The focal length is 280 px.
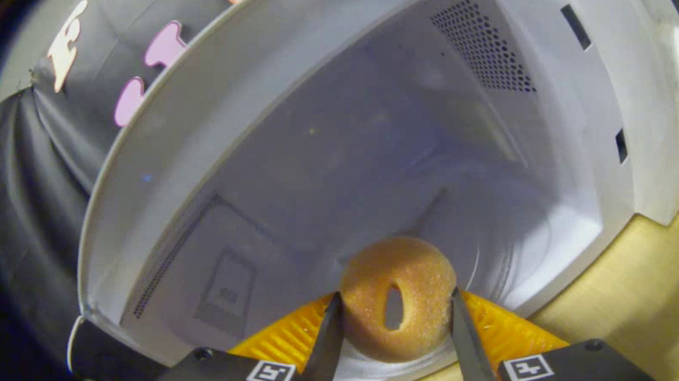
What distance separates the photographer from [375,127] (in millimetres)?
345

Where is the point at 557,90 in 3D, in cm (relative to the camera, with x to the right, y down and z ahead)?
(8.5, -4.7, 7.7)

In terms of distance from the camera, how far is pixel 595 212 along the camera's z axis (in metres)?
0.111

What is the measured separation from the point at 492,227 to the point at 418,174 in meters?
0.152

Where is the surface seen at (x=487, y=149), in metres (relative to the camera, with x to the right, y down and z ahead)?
(0.129, -0.041, 0.214)

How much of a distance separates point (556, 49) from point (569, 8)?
26 mm

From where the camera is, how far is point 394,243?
0.468 feet

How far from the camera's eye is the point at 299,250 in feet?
1.189

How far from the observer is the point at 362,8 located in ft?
0.199

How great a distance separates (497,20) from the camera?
0.071m

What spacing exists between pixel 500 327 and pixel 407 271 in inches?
2.23

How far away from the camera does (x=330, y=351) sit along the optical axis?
0.317 feet

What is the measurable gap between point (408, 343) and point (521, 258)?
0.108 metres

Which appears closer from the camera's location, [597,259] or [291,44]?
[291,44]

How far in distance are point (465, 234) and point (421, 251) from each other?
0.312 feet

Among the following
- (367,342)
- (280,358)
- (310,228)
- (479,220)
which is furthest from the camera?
(310,228)

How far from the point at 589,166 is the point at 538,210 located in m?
0.084

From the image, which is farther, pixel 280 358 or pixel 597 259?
pixel 597 259

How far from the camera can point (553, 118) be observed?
0.093m

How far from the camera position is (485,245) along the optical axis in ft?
0.604

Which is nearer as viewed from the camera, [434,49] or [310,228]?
[434,49]

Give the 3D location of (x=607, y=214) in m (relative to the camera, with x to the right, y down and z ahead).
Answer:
(0.164, 0.020, 0.107)

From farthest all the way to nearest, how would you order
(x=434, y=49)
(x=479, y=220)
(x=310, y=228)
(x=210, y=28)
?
1. (x=310, y=228)
2. (x=479, y=220)
3. (x=434, y=49)
4. (x=210, y=28)
